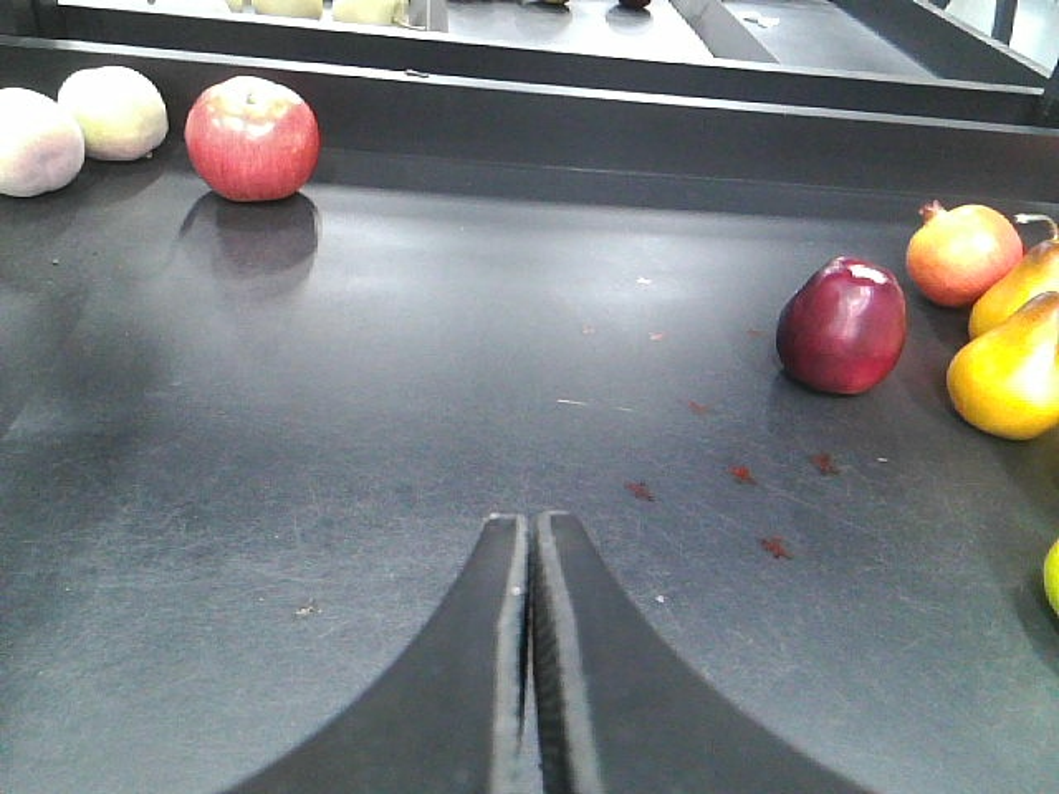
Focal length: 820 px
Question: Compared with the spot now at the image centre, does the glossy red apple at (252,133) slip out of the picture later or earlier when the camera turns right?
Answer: earlier

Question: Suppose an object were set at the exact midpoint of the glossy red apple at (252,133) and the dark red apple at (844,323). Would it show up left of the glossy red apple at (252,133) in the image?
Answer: no

